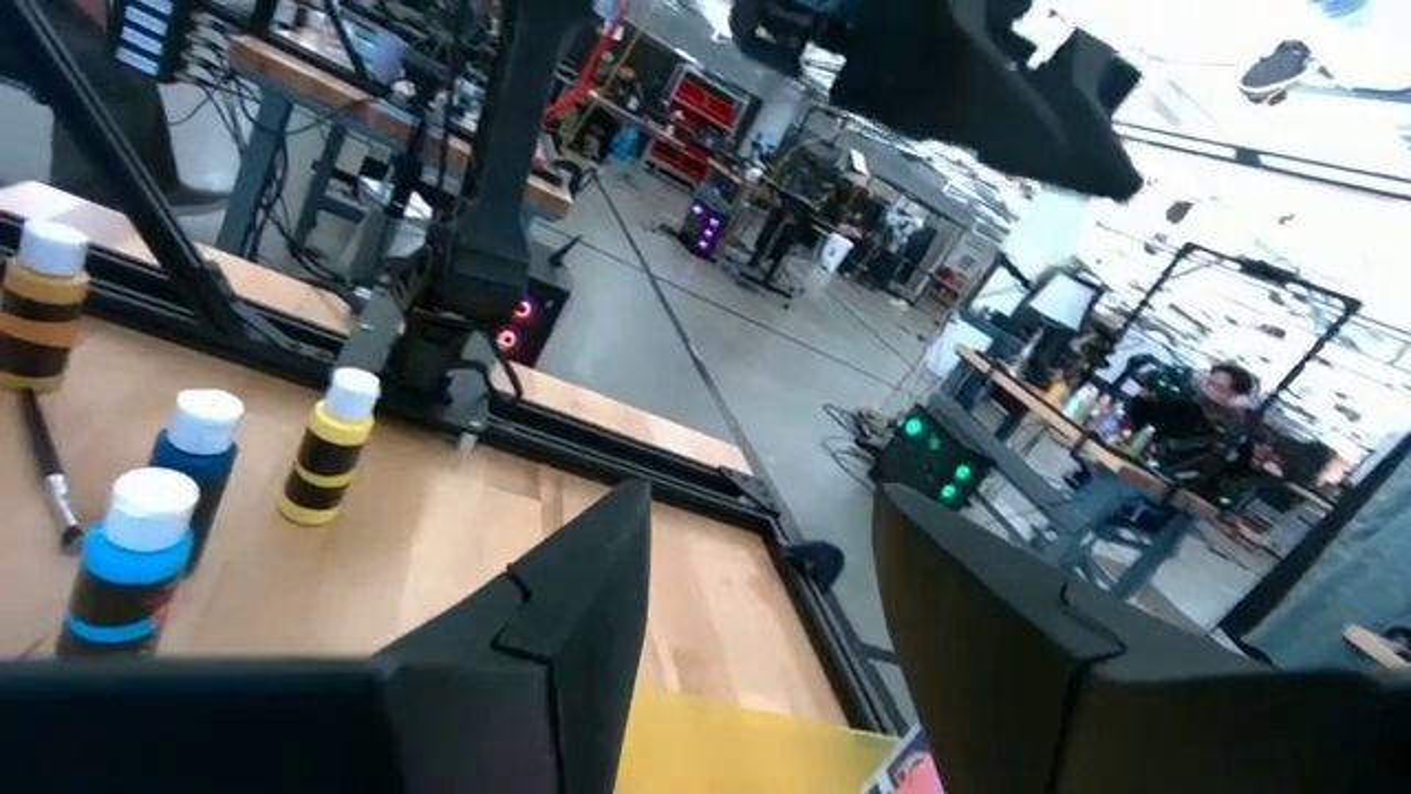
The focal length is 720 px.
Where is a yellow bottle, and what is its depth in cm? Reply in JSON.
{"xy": [340, 420], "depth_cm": 41.7}
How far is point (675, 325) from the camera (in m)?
4.36
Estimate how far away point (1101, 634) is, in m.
0.06
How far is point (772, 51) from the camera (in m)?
0.25
